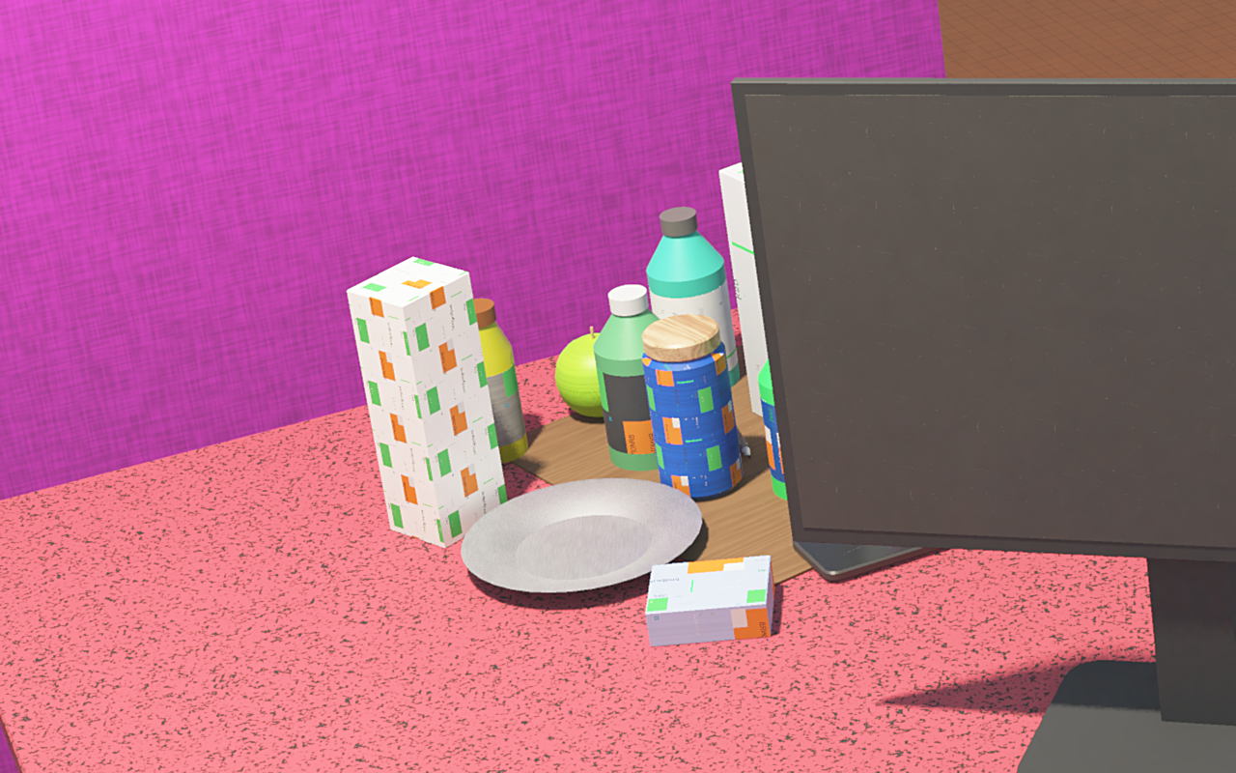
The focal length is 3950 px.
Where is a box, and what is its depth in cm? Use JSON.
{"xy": [710, 601], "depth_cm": 286.5}
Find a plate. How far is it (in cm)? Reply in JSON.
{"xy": [581, 534], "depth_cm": 304.0}
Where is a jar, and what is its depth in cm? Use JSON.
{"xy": [691, 406], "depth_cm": 303.4}
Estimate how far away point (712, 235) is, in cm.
358.7
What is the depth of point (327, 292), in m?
3.491
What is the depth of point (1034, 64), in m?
5.921
